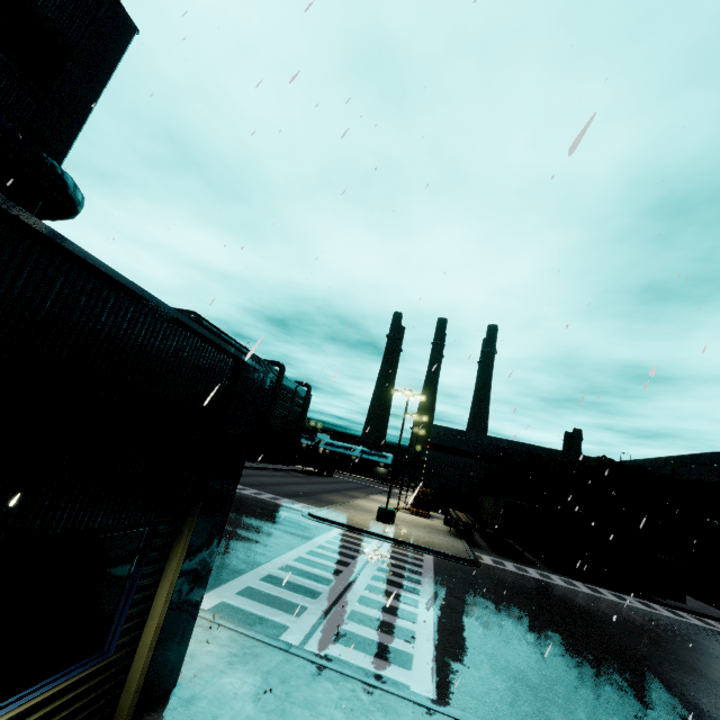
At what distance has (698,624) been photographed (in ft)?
63.8

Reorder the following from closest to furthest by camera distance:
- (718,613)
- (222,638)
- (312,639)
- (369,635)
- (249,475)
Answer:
(222,638)
(312,639)
(369,635)
(718,613)
(249,475)

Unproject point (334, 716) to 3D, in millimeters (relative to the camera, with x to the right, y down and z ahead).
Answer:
(-396, 5563, 5625)

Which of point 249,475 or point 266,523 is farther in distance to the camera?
point 249,475

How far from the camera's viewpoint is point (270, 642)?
7.18 m

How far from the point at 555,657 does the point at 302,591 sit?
7703mm

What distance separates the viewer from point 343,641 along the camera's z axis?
852 cm

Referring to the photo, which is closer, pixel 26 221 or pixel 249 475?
pixel 26 221

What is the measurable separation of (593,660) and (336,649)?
340 inches

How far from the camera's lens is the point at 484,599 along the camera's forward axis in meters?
14.7

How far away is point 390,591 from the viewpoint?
12.9m

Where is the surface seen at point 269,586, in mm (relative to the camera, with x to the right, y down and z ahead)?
(-2685, 6720, 10672)

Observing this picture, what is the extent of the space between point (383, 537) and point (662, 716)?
1437 centimetres

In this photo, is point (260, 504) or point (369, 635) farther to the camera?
point (260, 504)

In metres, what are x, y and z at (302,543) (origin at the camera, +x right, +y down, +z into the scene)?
(-2.63, 8.33, 16.31)

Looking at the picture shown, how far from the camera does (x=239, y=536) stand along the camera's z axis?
1514 cm

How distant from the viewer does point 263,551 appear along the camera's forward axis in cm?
1384

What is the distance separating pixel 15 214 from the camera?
100 inches

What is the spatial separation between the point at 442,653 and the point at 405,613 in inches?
83.9

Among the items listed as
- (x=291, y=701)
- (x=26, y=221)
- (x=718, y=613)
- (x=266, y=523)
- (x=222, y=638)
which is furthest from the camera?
(x=718, y=613)

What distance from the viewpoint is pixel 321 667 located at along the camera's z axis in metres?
6.80

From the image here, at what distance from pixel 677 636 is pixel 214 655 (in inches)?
819

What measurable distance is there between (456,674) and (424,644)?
49.7 inches
